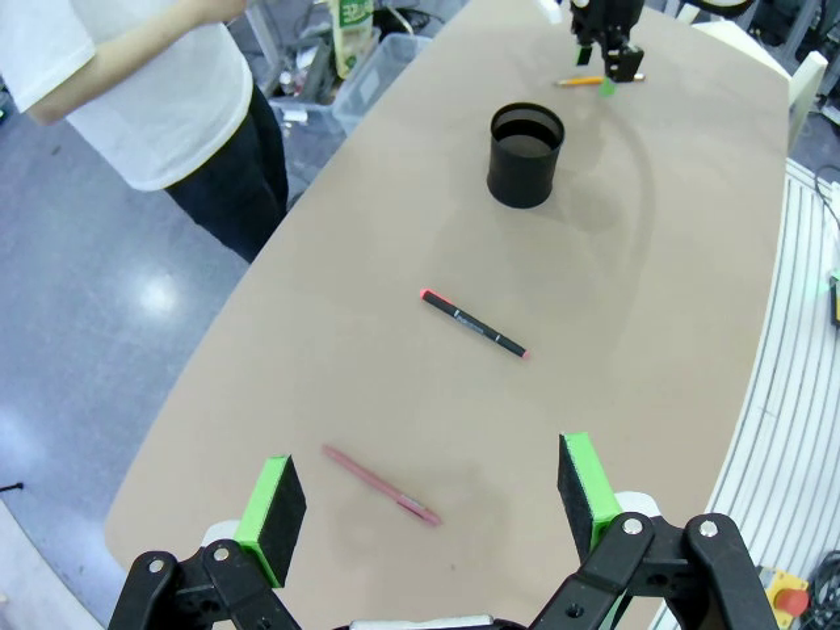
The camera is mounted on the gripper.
Please work out how wide the pen holder located at (526, 131) is. Tell me briefly.
Answer:
Close to 7.2 cm.
Please determine how far apart the pen holder located at (526, 131) and the pink pen located at (336, 456) are. Tell me briefly.
Answer:
~42.1 cm
